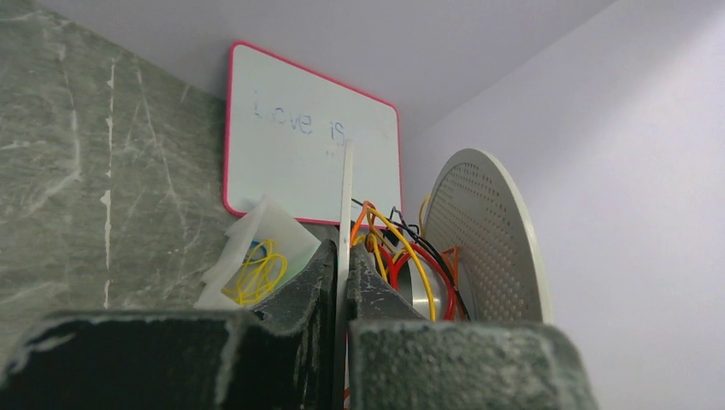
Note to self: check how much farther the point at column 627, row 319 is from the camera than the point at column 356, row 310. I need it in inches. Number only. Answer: 22.2
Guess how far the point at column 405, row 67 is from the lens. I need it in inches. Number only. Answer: 30.8
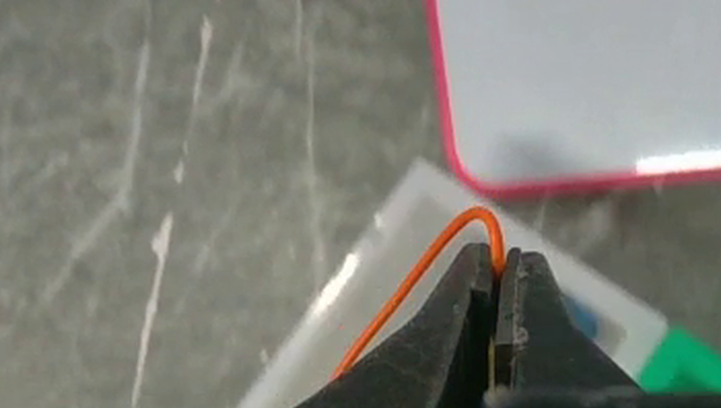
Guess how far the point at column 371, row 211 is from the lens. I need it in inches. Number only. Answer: 17.9
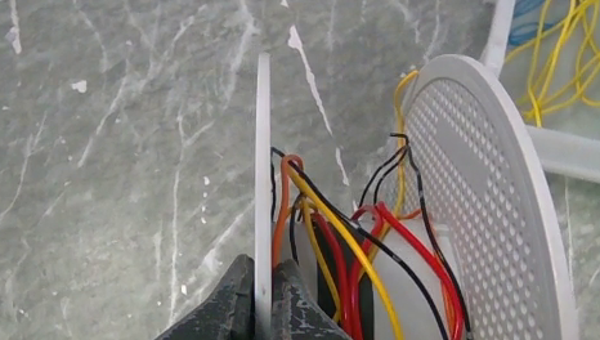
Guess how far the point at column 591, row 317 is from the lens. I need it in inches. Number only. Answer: 14.8
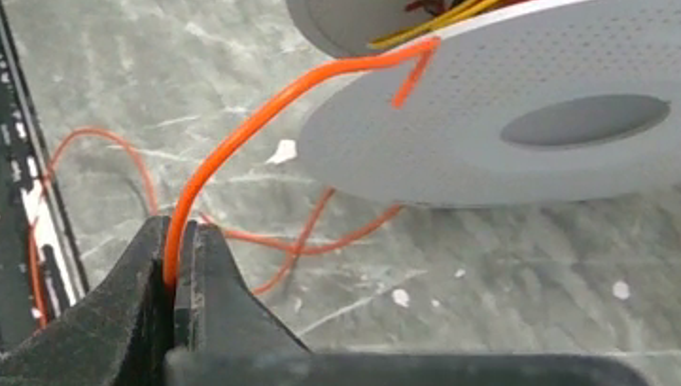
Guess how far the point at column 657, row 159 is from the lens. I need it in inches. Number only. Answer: 13.4
